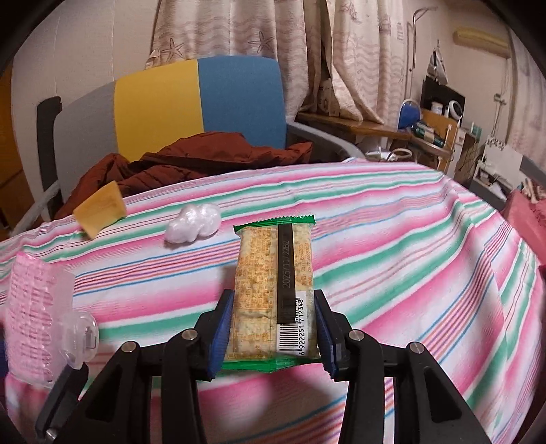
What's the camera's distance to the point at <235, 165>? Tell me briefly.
Its depth is about 425mm.
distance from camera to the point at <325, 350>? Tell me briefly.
Approximately 79mm.
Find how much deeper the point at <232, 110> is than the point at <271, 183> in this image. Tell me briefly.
by 426mm
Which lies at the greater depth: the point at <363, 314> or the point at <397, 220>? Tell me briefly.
The point at <397, 220> is more distant.
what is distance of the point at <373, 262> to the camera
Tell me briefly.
Depth: 203mm.
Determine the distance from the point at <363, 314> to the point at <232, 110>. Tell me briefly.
It's about 892mm.
